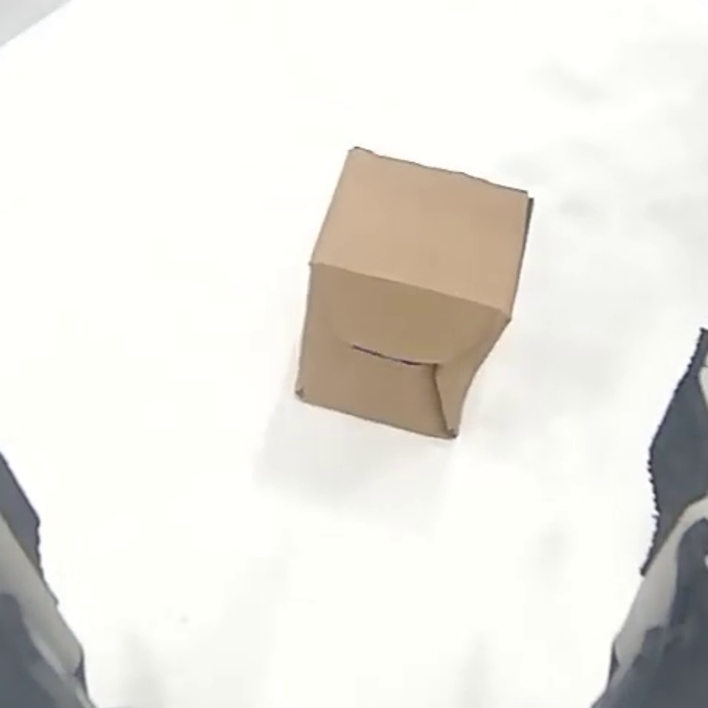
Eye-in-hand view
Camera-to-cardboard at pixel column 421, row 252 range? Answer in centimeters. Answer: 27.1 cm
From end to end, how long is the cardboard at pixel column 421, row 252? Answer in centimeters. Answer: 11.1 cm
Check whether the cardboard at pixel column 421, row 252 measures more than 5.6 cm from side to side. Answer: yes
